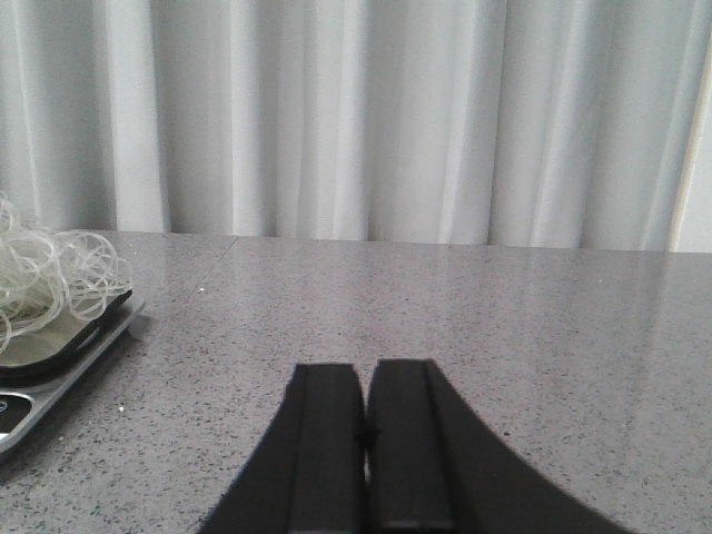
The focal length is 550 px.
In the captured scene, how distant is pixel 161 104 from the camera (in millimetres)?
683

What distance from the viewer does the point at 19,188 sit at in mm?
726

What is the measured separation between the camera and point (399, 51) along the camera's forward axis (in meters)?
0.680

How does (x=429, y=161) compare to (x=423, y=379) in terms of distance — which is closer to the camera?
(x=423, y=379)

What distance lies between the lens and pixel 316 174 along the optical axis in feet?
2.372

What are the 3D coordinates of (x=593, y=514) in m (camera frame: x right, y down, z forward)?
(0.028, 0.030, 0.063)

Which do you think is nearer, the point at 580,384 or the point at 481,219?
the point at 580,384

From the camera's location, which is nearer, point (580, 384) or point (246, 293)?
point (580, 384)

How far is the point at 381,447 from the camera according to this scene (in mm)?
82

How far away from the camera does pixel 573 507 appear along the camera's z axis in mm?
65

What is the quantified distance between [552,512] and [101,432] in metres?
0.303

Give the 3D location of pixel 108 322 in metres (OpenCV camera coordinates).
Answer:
(-0.172, 0.048, 0.389)

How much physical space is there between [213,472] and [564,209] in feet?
1.960

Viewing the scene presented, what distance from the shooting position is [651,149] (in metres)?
0.711

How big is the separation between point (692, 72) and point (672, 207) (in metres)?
0.169

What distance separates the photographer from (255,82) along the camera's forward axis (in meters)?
0.675

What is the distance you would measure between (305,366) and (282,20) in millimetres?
649
